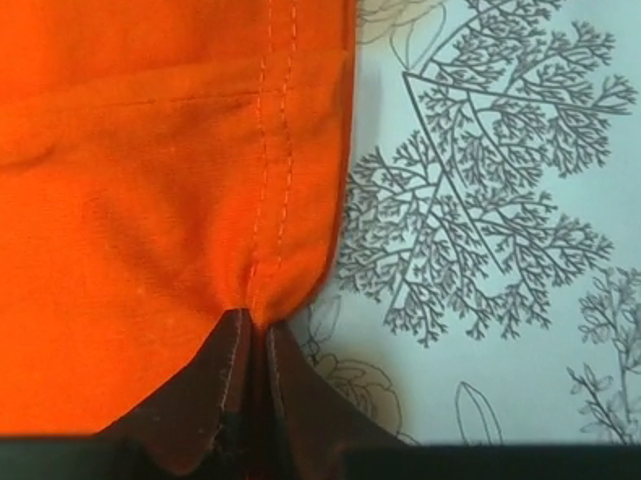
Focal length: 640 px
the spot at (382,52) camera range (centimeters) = 14.7
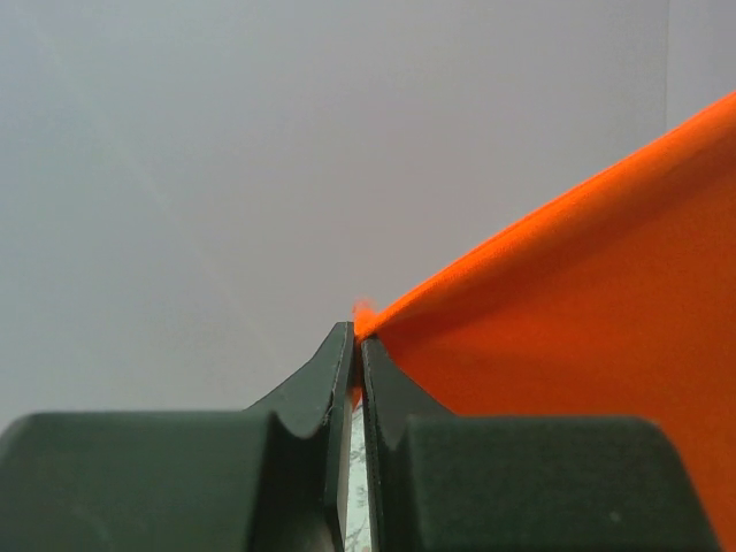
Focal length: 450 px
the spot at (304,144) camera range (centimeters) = 57.7
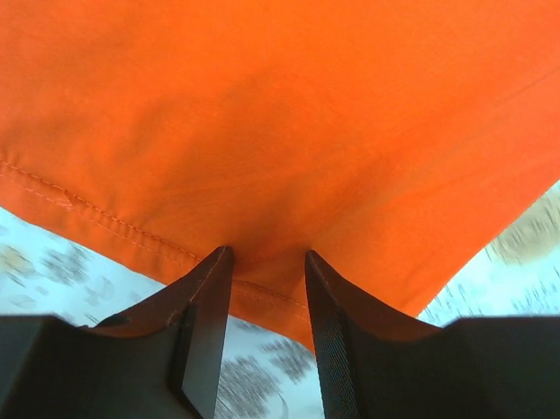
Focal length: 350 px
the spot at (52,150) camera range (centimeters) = 12.7
